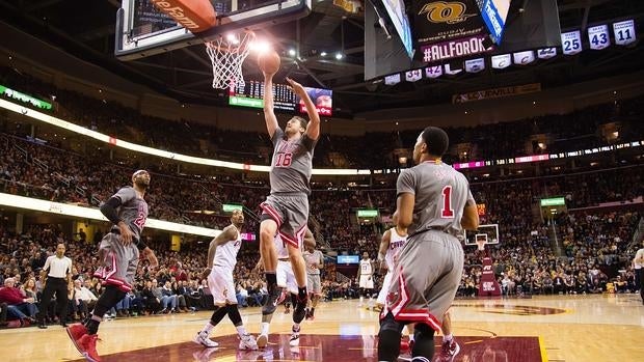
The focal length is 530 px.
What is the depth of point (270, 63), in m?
5.40
